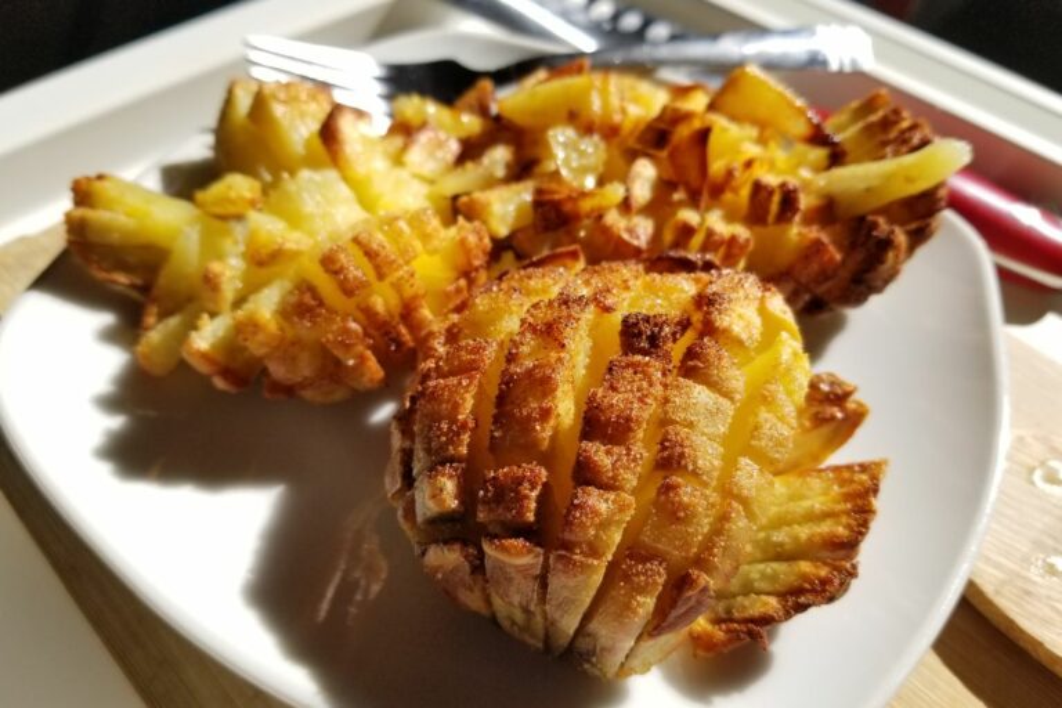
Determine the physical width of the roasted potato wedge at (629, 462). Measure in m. The roasted potato wedge at (629, 462): about 0.077 meters.
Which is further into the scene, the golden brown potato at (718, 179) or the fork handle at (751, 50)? Farther: the fork handle
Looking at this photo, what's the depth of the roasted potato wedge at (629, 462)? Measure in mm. Its depth is about 273 millimeters.
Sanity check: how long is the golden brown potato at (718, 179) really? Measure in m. I'd put the golden brown potato at (718, 179) at 0.106 meters.
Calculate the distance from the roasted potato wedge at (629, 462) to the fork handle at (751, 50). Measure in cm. Approximately 18.5 centimeters.
